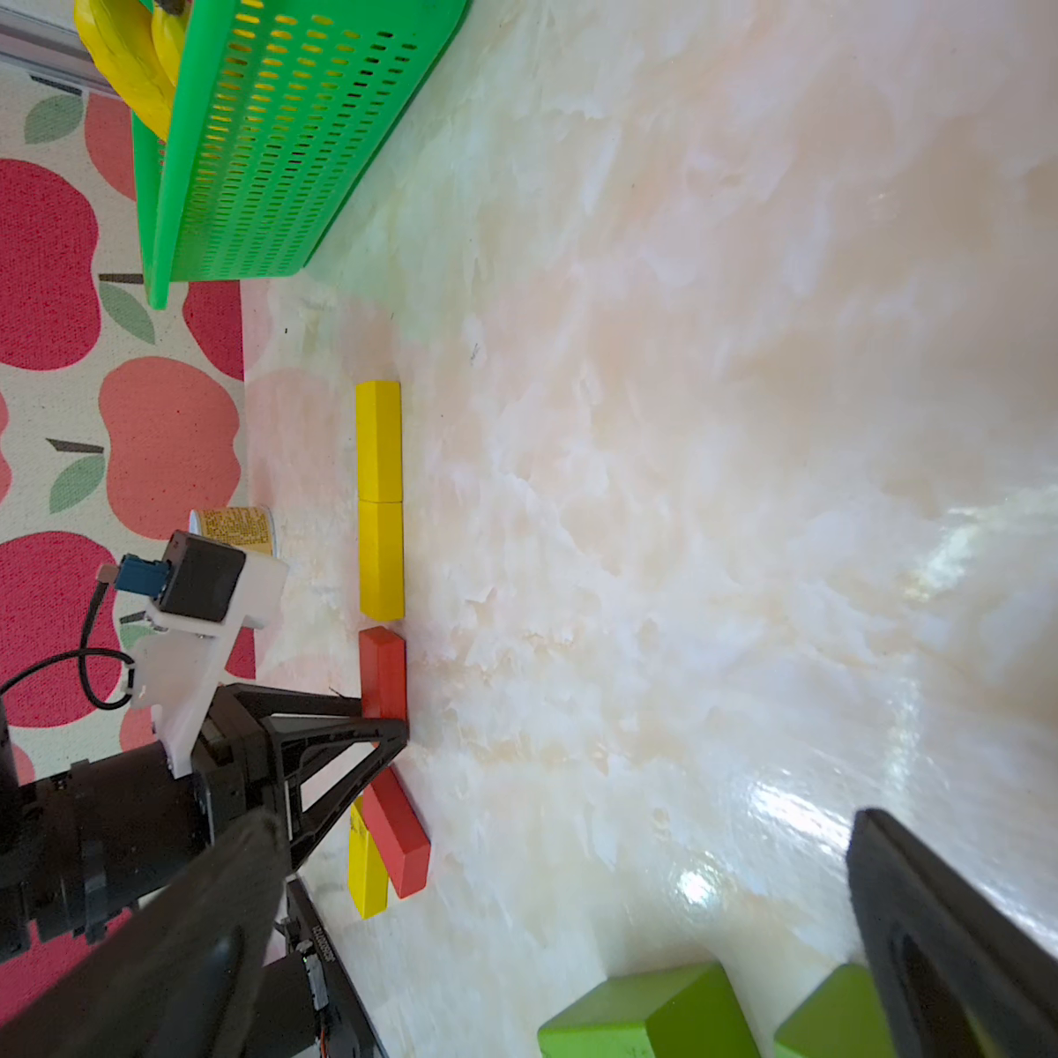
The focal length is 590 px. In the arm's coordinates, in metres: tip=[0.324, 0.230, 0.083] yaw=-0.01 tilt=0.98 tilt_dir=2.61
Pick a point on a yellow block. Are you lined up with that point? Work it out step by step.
Yellow block: at (374, 394)
Where the gripper would land if lowered vertically: (802, 739)
Gap right in the image ≈ -0.234 m
Gap up in the image ≈ 0.102 m
Image right, in the arm's axes = (cos(yaw), sin(yaw)) = (cos(-0.01), sin(-0.01)) = (1.000, -0.010)
Image up, in the arm's axes = (-sin(yaw), cos(yaw)) = (0.010, 1.000)
Move = gap right × image right + gap up × image up = -0.234 × (1.000, -0.010) + 0.102 × (0.010, 1.000) = (-0.233, 0.104) m
Target = tip + move = (0.324, 0.230) + (-0.233, 0.104) = (0.091, 0.334) m
Distance to move = √((-0.233)² + 0.104²) = 0.255 m
Lined up (within 0.02 m)? 0.255 ≥ 0.02, so no
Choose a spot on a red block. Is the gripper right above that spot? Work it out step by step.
Red block: at (380, 644)
Where the gripper would land if lowered vertically: (802, 739)
Gap right in the image ≈ -0.234 m
Gap up in the image ≈ -0.023 m (measured in the arm's xy plane; from this camera angle, the point appears above the landing spot)
Image right, in the arm's axes = (cos(yaw), sin(yaw)) = (cos(-0.01), sin(-0.01)) = (1.000, -0.010)
Image up, in the arm's axes = (-sin(yaw), cos(yaw)) = (0.010, 1.000)
Move = gap right × image right + gap up × image up = -0.234 × (1.000, -0.010) + (-0.023) × (0.010, 1.000) = (-0.234, -0.021) m
Target = tip + move = (0.324, 0.230) + (-0.234, -0.021) = (0.090, 0.209) m
Distance to move = √((-0.234)² + (-0.021)²) = 0.235 m
Lined up (within 0.02 m)? 0.235 ≥ 0.02, so no
